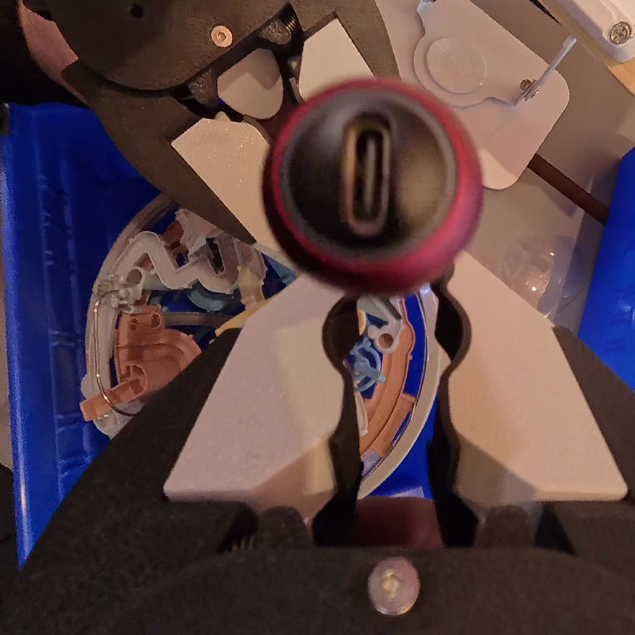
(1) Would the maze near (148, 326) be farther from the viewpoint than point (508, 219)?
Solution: no
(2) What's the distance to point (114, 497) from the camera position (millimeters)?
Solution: around 71 millimeters
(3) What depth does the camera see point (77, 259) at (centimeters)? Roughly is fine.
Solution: around 31 centimeters
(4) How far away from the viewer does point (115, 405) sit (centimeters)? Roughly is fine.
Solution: around 26 centimeters
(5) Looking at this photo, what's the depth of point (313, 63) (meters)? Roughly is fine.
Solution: around 0.14 meters
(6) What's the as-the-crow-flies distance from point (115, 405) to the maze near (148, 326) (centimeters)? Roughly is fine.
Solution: around 5 centimeters
